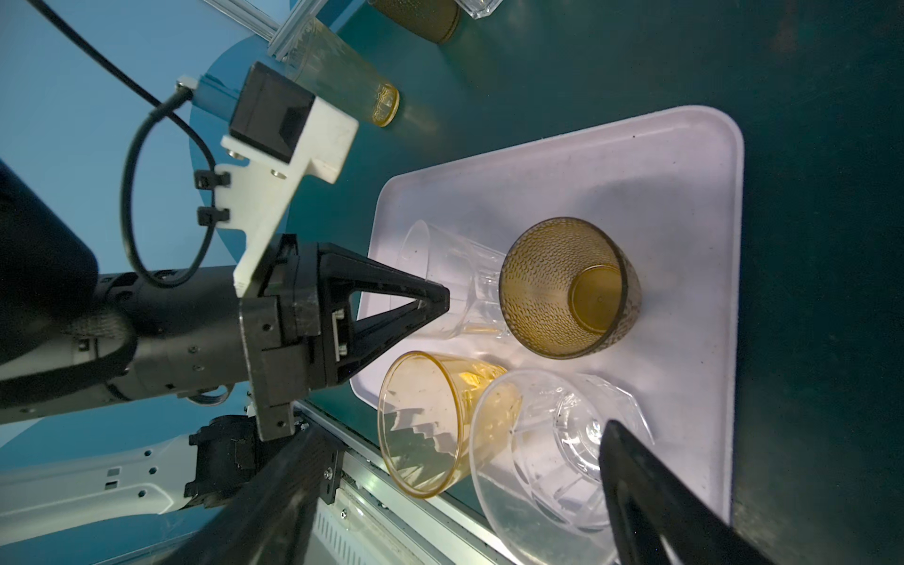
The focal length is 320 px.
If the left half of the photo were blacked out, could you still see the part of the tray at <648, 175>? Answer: yes
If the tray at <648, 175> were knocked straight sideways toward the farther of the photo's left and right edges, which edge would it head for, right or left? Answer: left
